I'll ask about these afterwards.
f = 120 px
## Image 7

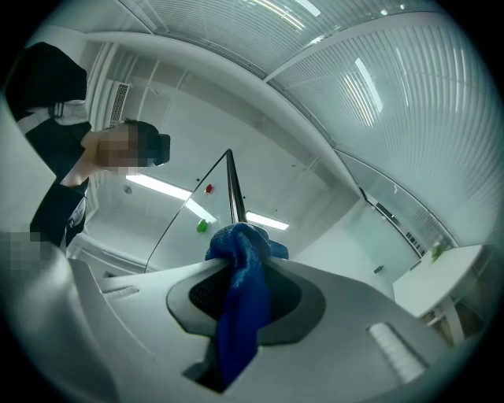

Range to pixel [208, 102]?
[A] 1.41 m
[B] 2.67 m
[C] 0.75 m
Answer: A
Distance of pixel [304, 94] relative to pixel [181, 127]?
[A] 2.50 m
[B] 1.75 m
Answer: B
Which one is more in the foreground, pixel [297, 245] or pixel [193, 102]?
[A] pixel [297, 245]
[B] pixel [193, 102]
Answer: B
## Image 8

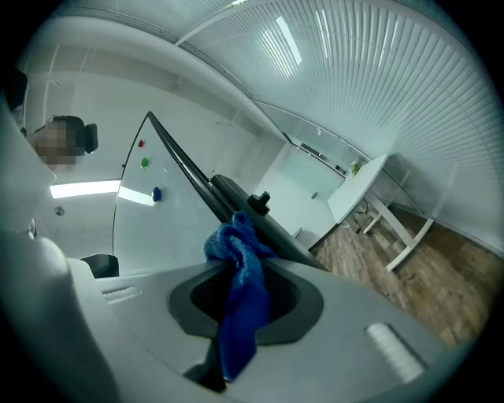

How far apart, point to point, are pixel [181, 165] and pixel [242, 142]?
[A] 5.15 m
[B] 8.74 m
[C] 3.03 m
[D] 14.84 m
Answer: C
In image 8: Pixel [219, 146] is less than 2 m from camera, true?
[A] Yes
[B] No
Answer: B
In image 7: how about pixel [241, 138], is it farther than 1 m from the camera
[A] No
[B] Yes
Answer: B
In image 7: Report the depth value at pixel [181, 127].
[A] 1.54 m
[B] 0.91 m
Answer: A
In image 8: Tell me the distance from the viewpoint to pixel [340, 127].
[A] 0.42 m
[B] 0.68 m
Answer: B
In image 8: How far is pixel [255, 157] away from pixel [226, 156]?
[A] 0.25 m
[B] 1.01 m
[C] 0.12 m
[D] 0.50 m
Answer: B
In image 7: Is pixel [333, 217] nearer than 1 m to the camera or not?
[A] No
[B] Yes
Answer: A
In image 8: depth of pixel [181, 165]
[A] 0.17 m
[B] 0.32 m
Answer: A
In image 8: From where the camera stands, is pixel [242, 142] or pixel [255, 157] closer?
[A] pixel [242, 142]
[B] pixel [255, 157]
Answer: A
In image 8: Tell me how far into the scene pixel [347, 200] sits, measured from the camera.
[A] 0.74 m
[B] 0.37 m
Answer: A
